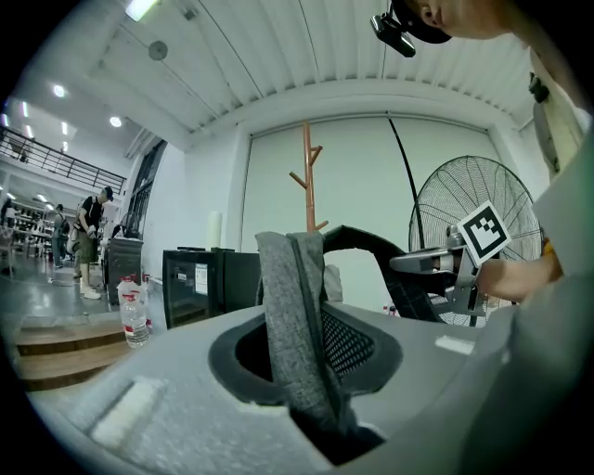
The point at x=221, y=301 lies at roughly 0.424 metres from the camera.
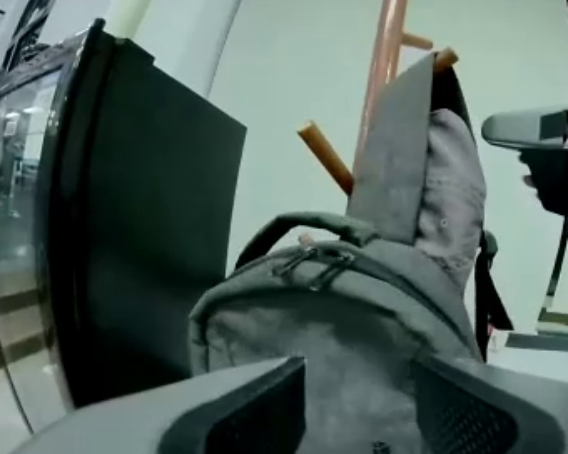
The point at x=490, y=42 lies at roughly 0.705 metres from the camera.
